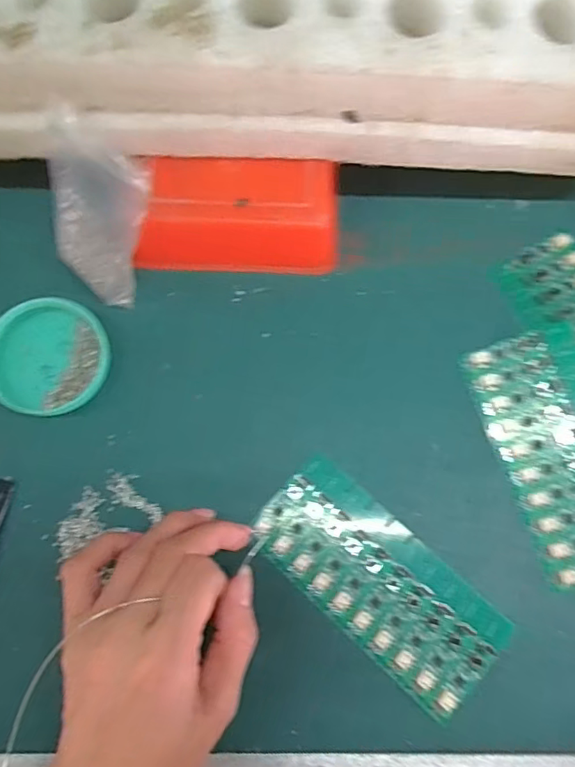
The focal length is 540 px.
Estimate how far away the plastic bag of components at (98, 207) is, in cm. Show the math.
Opposite edges: (61, 108), (130, 306)
Actual size ≈ 11.3 cm
Size in pixels = sqrt((130 - 61)^2 + (306 - 108)^2) = 210 px
Depth = focal length * actual size / size in pixels = 540 * 11.3 / 210 = 29.1 cm
